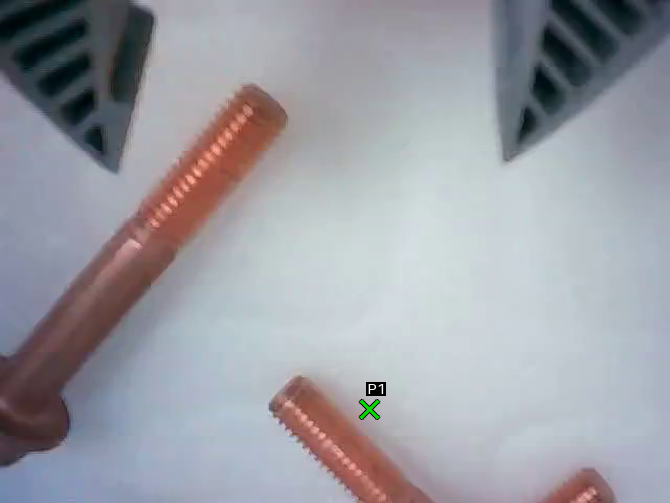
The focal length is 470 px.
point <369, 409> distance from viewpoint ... 0.150 metres
